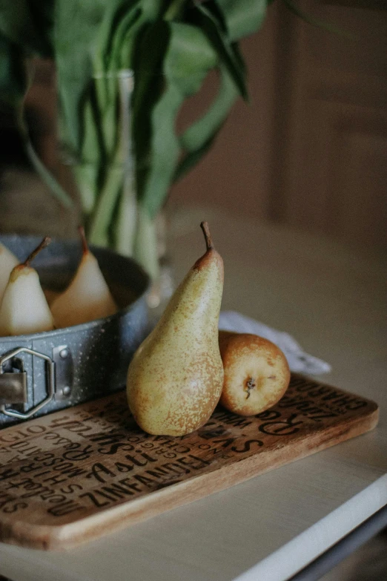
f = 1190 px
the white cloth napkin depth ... 89.4 cm
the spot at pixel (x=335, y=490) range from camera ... 70.4 cm
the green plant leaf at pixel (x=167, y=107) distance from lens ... 93.4 cm
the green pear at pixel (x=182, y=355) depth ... 72.1 cm
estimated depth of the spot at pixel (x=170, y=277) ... 102.3 cm
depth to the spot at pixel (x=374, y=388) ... 84.0 cm
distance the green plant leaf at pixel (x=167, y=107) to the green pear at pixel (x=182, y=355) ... 28.1 cm
